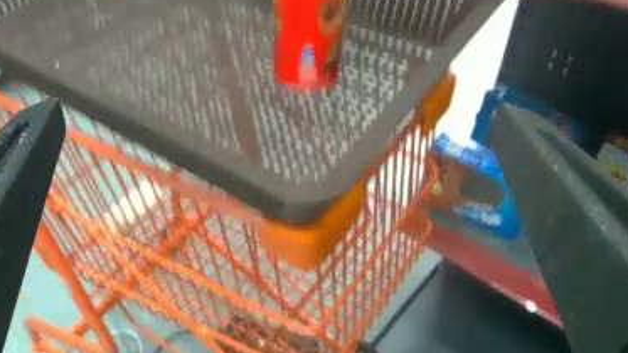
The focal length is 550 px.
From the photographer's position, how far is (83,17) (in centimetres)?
62.1

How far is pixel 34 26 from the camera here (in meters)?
0.61

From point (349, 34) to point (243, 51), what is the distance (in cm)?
11.5

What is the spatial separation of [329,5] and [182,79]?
170 millimetres

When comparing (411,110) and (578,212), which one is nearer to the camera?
(578,212)

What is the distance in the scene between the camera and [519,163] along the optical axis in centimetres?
12.4

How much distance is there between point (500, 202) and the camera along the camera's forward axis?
0.78 m

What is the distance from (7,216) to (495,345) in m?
1.13

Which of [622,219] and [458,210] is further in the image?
[458,210]

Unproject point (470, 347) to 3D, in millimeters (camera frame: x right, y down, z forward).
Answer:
(285, 316, 1104)

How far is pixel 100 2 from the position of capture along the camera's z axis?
64.1 cm

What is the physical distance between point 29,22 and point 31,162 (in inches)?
24.05

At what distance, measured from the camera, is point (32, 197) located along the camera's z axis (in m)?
0.10

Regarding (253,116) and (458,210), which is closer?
(253,116)

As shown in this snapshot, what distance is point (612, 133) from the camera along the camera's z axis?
85.6cm

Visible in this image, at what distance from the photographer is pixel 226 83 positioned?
1.810ft

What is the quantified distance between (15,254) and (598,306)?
0.327ft

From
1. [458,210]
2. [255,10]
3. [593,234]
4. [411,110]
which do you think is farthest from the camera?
[458,210]

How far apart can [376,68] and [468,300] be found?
70.6 centimetres

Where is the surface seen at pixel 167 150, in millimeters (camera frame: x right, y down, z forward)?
(-107, -19, 398)

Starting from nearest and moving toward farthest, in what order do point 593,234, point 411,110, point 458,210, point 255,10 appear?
point 593,234
point 411,110
point 255,10
point 458,210

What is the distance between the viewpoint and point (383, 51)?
586mm

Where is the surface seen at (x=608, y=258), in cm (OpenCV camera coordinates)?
(4.6, 1.3, 9.7)
